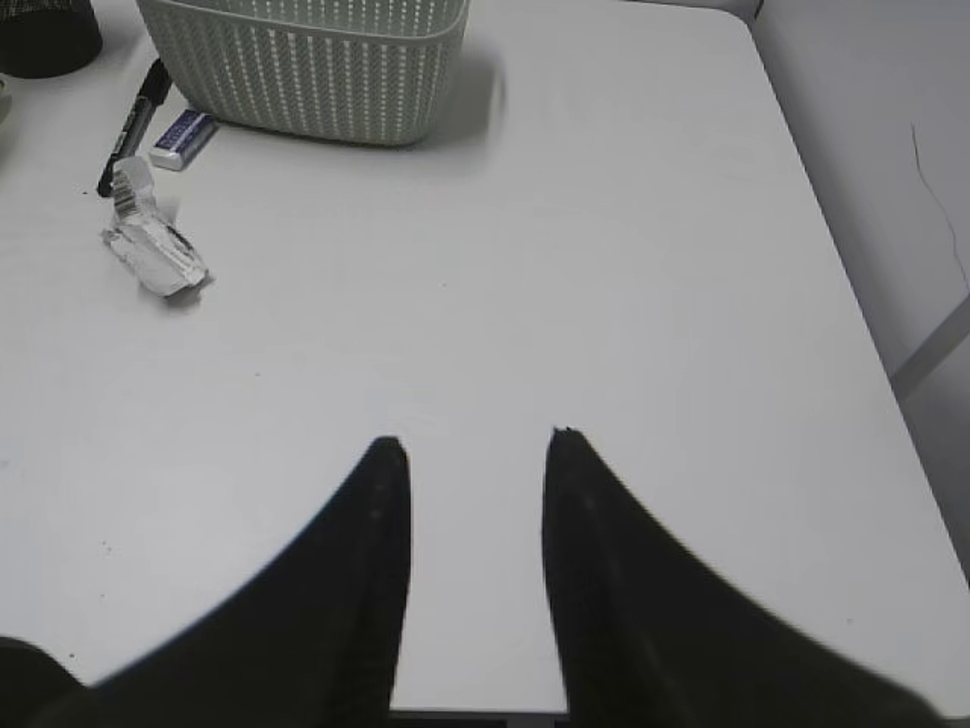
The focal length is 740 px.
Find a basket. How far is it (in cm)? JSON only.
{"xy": [358, 72], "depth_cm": 45.6}
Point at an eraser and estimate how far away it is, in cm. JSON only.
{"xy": [193, 128], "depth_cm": 49.2}
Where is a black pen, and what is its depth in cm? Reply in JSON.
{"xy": [153, 91], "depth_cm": 52.0}
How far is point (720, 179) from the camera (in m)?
0.526
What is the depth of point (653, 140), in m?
0.547
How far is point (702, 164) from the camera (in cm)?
53.5
